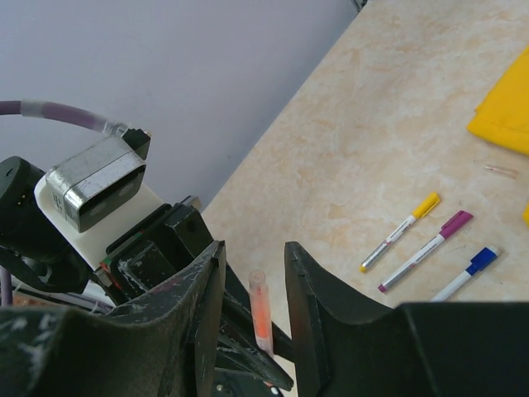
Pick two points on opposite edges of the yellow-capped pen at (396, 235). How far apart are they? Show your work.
True span ≈ 13.9 cm
Endpoints: (361, 271), (437, 195)
Span in the image = √((437 − 361)² + (271 − 195)²) = 107 px
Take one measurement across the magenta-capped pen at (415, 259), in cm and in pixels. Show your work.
True span ≈ 13.8 cm
Endpoints: (381, 291), (467, 212)
Span in the image = √((467 − 381)² + (291 − 212)²) = 117 px
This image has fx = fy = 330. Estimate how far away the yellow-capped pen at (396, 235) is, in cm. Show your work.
Distance from the camera = focal length × true span / span in the image = 330 × 13.9 / 107 = 42.9 cm
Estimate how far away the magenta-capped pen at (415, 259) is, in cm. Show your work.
Distance from the camera = focal length × true span / span in the image = 330 × 13.8 / 117 = 38.9 cm
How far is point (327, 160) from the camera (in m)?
0.587
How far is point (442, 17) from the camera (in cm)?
57.2
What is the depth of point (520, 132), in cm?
35.9
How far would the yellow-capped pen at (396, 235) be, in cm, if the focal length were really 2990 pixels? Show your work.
Distance from the camera = focal length × true span / span in the image = 2990 × 13.9 / 107 = 388.4 cm
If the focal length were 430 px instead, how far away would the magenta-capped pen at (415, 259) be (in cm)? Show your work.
Distance from the camera = focal length × true span / span in the image = 430 × 13.8 / 117 = 50.7 cm
